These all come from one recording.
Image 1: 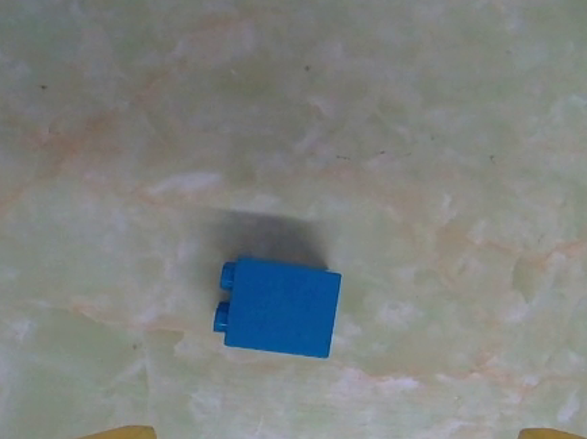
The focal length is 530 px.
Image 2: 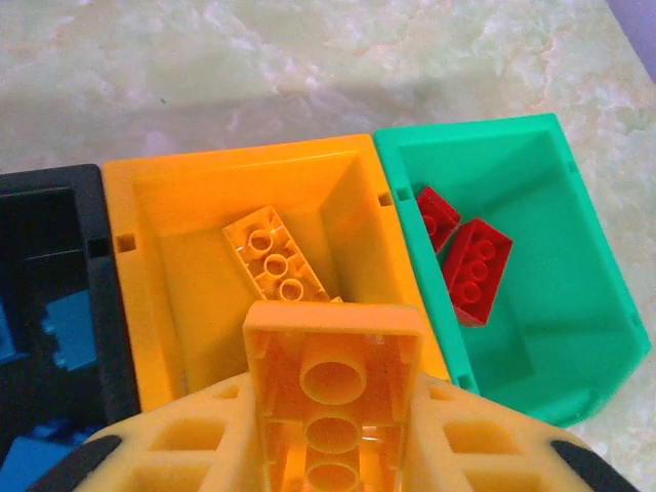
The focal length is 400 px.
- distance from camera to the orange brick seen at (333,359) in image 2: 7.1 centimeters.
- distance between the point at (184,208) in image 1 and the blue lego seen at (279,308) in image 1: 6.0 centimeters.
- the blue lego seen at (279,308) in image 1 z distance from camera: 19.2 centimeters.
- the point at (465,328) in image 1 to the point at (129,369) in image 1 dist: 14.4 centimeters.
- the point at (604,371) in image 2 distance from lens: 22.7 centimeters.
